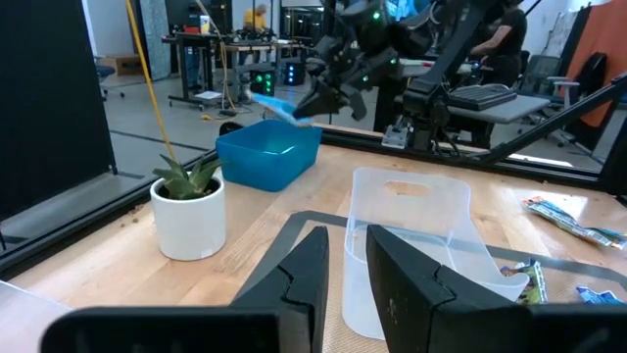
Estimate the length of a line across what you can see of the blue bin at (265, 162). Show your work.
Real size: about 18.6 cm
Edge pixels: (217, 145), (314, 163)
Size in pixels = sqrt((314 - 217)^2 + (163 - 145)^2) = 99 px
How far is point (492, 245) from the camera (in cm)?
41.6
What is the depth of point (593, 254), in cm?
41.3
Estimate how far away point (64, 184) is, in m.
1.758
